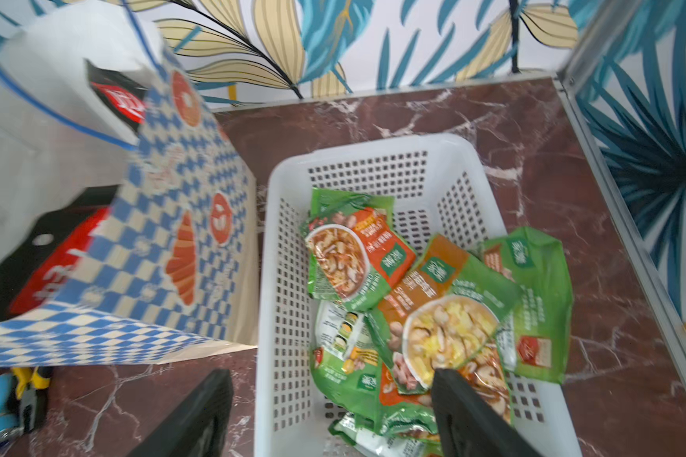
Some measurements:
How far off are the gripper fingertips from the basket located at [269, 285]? 214 mm
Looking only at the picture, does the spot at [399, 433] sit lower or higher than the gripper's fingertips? lower
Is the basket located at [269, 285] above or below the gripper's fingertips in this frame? above
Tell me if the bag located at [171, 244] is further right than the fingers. no
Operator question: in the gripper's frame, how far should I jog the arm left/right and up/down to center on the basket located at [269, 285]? left 70 mm; down 96 mm
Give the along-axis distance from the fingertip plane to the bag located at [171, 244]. 118 mm
